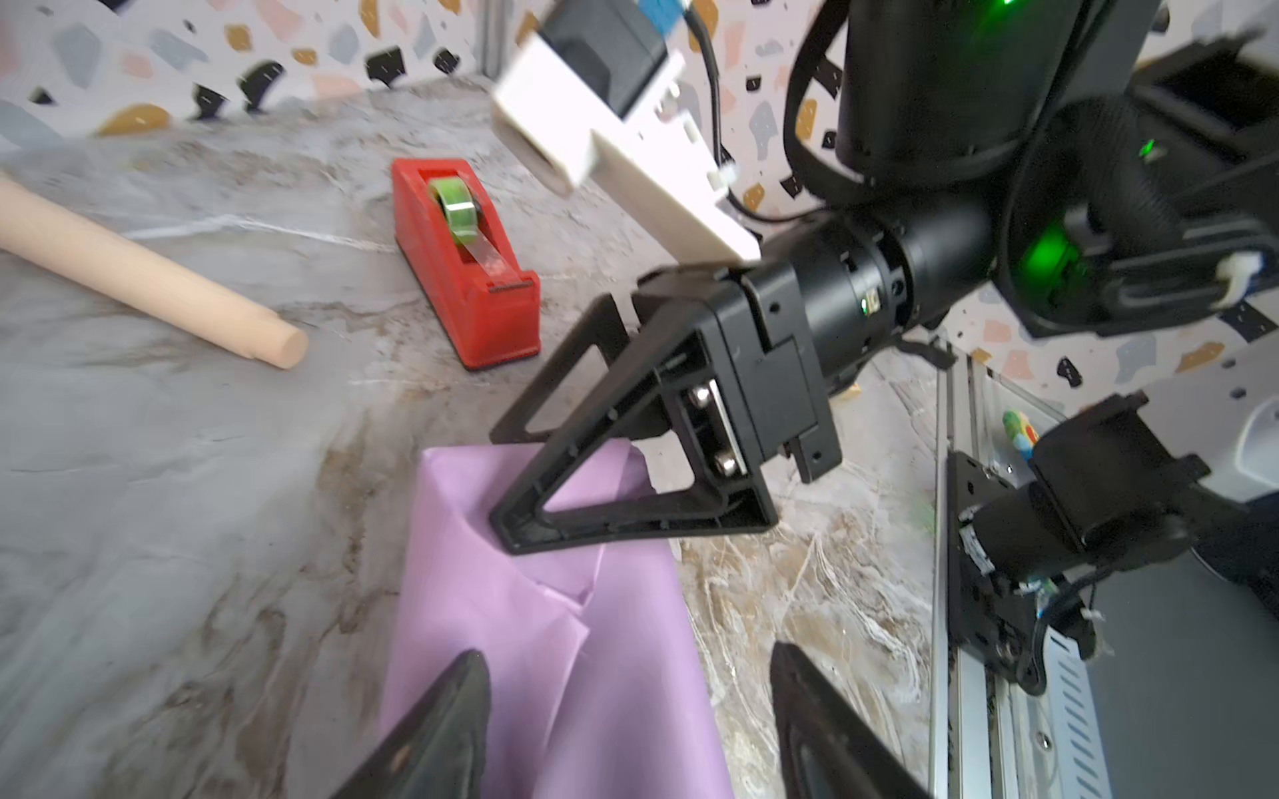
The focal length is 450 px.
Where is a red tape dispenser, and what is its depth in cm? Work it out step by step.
Pixel: (486, 297)
Opposite edges: (414, 159), (520, 357)
Size in pixels = sqrt((520 - 414)^2 + (357 - 159)^2) = 225 px
Real size: about 15.8 cm
Distance = focal length * real size / size in pixels = 450 * 15.8 / 225 = 31.6 cm
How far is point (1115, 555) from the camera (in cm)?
28.9
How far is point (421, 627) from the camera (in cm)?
12.0
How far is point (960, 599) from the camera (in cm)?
34.1
